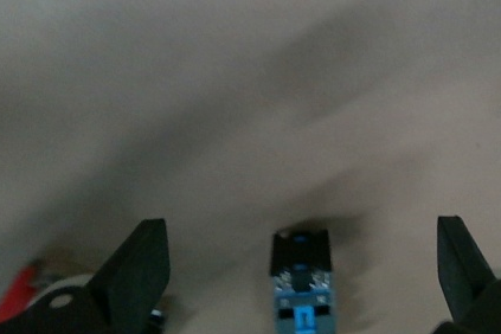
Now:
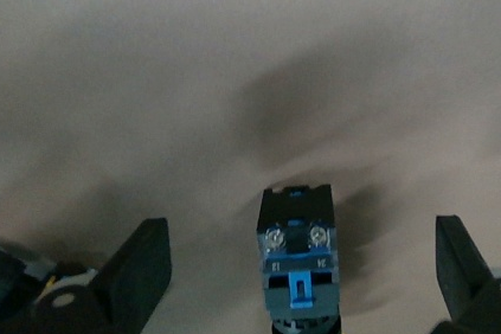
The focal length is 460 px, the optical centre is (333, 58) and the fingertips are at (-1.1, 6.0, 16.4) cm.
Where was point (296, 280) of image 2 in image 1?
[300, 312]
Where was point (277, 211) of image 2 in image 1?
[285, 255]
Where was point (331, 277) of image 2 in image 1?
[329, 310]
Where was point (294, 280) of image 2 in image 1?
[299, 312]
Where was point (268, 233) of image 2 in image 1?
[278, 275]
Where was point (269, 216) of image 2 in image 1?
[279, 260]
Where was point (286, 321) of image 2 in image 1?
out of view
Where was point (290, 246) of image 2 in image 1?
[296, 286]
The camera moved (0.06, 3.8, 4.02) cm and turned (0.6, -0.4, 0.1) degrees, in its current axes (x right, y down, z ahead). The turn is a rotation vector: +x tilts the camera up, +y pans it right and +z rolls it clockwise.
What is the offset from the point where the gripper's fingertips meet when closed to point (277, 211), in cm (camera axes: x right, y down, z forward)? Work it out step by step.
In image 1: (285, 255)
Lens distortion: small
Corrected for the turn = (285, 255) rotated by (-0.6, 0.4, -0.1) degrees = (288, 261)
Parallax in y = 261 - 211 = 50 px
Pixels from centre = 261 - 58 = 203 px
Depth = (focal length * move down - pixels from centre * move ahead) / parallax = (460 * 3.8 - 203 * 4.02) / 50 = (1748 - 816.06) / 50 = 931.94 / 50 = 18.6 cm
Right of the camera = (x - centre x) * depth / focal length = (277 - 333) * 18.6 / 460 = -2.3 cm
Down from the camera = (y - centre y) * depth / focal length = (211 - 58) * 18.6 / 460 = 6.2 cm
From the fingertips = (right, down, depth) - fingertips = (-2.3, 6.2, 18.6) - (-1.1, 6.0, 16.4) = (-1.2, 0.2, 2.2) cm
If I closed now, would that point be between the fingertips? no
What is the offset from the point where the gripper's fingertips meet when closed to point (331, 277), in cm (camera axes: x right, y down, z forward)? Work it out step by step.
In image 1: (329, 310)
Lens distortion: small
Corrected for the turn = (329, 310) rotated by (-0.6, 0.4, -0.1) degrees = (333, 316)
Parallax in y = 316 - 277 = 39 px
Pixels from centre = 316 - 58 = 258 px
Depth = (focal length * move down - pixels from centre * move ahead) / parallax = (460 * 3.8 - 258 * 4.02) / 39 = (1748 - 1037.16) / 39 = 710.84 / 39 = 18.2 cm
Right of the camera = (x - centre x) * depth / focal length = (331 - 333) * 18.2 / 460 = -0.1 cm
Down from the camera = (y - centre y) * depth / focal length = (277 - 58) * 18.2 / 460 = 8.7 cm
From the fingertips = (right, down, depth) - fingertips = (-0.1, 8.7, 18.2) - (-1.1, 6.0, 16.4) = (1.0, 2.7, 1.8) cm
If I closed now, would that point be between the fingertips? no
